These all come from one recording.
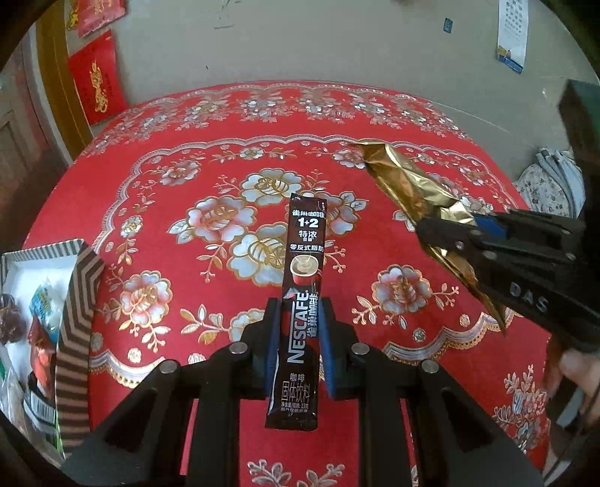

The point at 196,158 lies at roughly 9.4 inches from the camera.
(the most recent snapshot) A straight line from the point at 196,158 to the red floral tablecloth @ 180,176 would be 1.4 inches long.
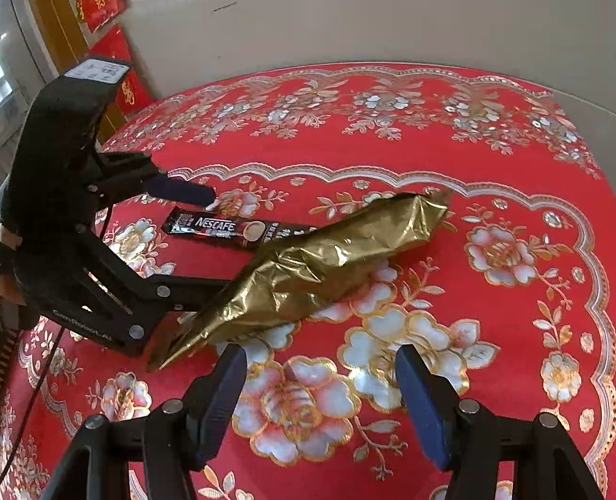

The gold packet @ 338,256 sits 5.5 inches from the camera.
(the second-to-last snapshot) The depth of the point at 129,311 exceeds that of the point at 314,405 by 1.6 inches.
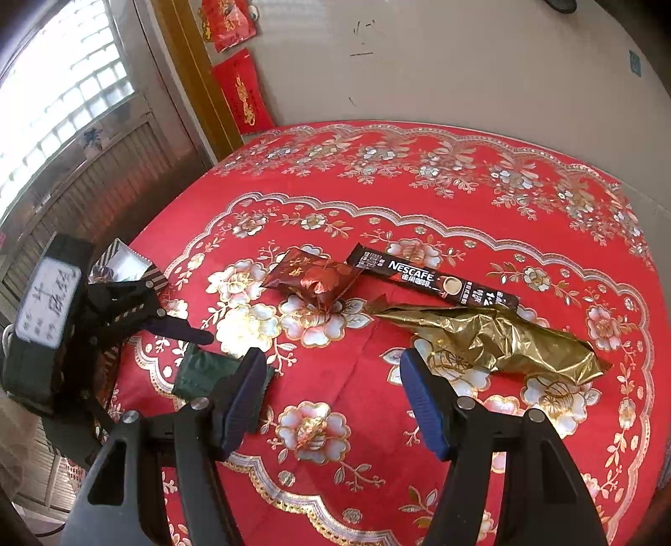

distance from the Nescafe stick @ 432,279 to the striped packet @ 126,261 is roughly 18.5 inches
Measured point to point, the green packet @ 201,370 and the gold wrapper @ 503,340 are 8.8 inches apart.
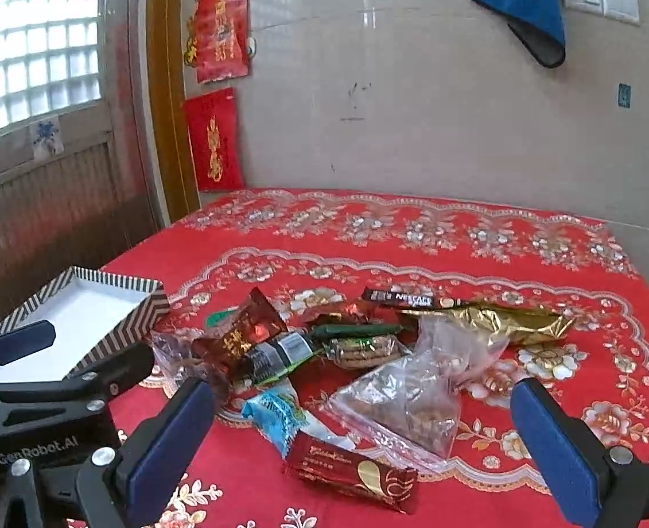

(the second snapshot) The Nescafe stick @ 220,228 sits 7.7 inches from the camera.
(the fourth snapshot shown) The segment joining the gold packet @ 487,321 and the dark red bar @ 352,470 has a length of 7.4 inches.
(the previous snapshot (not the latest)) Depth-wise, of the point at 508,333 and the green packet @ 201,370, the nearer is the point at 508,333.
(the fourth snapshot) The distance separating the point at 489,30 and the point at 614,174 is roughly 14.7 inches.
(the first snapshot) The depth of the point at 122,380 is 4.1 inches.
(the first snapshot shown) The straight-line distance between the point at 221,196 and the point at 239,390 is 7.0 inches.
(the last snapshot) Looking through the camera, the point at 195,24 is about 27.9 inches away.
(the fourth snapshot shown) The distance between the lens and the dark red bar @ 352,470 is 7.5 inches.
